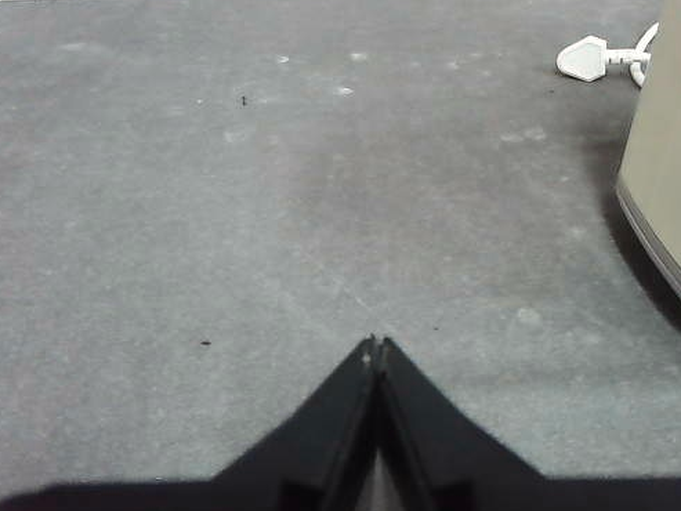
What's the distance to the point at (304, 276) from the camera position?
About 30.9 centimetres
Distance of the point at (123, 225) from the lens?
About 34.7 centimetres
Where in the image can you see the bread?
Not in this picture
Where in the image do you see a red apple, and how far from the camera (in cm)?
Not visible
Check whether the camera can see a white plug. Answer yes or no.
Yes
